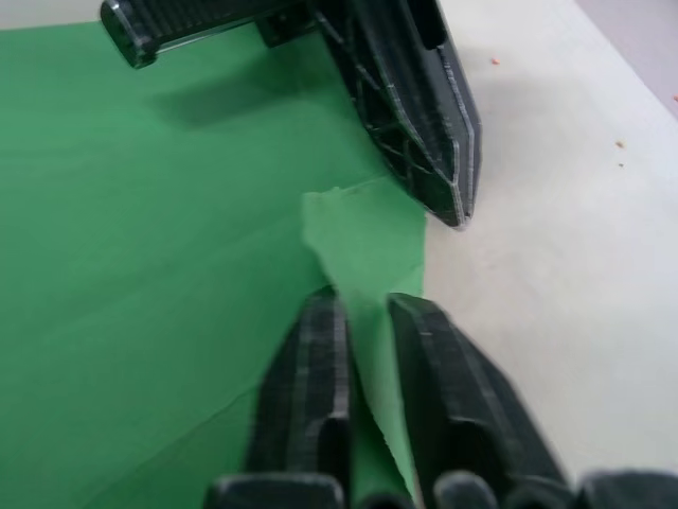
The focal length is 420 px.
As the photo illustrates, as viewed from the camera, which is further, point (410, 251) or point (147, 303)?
point (410, 251)

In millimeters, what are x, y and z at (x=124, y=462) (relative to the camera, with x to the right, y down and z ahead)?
(-44, 42, 84)

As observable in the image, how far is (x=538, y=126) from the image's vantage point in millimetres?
183

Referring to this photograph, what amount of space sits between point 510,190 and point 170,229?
120mm

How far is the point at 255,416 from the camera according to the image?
0.199ft

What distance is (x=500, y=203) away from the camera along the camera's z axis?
0.496 ft

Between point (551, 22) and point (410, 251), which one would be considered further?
point (551, 22)

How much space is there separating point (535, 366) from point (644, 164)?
141 millimetres

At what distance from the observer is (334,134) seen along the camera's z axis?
0.138 meters

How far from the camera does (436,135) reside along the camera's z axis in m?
0.117

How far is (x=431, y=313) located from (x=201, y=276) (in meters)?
0.057

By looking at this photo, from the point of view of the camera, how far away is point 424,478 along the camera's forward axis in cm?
6.8

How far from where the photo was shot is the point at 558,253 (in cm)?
15.0

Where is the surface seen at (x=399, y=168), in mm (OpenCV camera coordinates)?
(19, -26, 127)

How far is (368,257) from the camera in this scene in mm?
116

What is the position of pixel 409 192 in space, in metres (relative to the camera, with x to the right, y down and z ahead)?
(0.022, -0.019, 0.133)

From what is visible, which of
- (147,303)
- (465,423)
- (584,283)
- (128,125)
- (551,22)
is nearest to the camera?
(465,423)

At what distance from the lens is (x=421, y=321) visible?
0.261 ft

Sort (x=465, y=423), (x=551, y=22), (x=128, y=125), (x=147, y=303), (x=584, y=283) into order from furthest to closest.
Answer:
1. (x=551, y=22)
2. (x=584, y=283)
3. (x=128, y=125)
4. (x=147, y=303)
5. (x=465, y=423)

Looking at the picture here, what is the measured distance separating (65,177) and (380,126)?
87 mm

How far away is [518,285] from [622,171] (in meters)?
0.102

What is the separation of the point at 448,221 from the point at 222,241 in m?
0.069

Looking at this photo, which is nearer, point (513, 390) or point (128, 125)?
point (513, 390)
